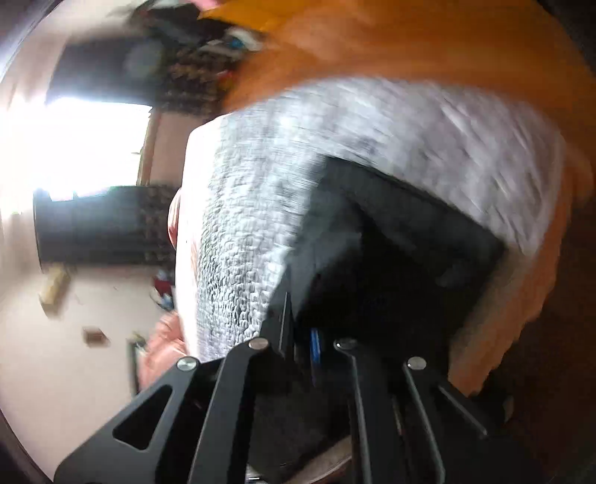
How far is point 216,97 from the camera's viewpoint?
2.680 metres

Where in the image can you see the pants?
[402,261]

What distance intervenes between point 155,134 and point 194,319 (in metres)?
2.880

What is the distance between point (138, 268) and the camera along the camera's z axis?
9.917 ft

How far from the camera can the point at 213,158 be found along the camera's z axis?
0.728 meters

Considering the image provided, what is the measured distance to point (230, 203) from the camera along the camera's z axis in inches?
21.17

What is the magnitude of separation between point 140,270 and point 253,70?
3273 millimetres

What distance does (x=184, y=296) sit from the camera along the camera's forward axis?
51.09 inches

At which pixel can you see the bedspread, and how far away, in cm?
[261,205], 40.7 cm

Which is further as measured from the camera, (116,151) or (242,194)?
(116,151)

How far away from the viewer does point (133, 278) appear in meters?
2.918

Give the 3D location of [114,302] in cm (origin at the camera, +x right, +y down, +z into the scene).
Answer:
(-248.5, 77.5, 229.5)

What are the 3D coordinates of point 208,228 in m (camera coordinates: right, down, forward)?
(-0.298, -0.055, 0.718)

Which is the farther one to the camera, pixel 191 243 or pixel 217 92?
pixel 217 92

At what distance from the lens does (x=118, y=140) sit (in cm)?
230.7

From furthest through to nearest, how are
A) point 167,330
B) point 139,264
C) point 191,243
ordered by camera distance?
1. point 139,264
2. point 167,330
3. point 191,243

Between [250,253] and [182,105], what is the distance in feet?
10.565

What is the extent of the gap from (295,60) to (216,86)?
2.096 m

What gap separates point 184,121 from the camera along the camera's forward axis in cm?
267.6
